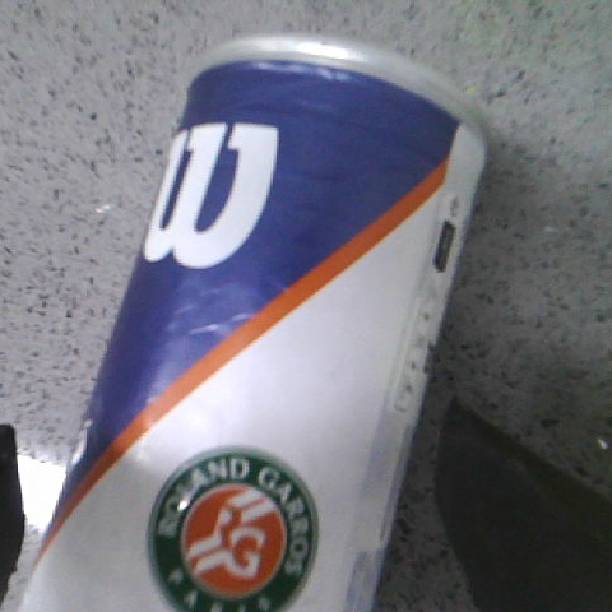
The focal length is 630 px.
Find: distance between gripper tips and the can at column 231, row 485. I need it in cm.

Estimated at 0.5 centimetres.

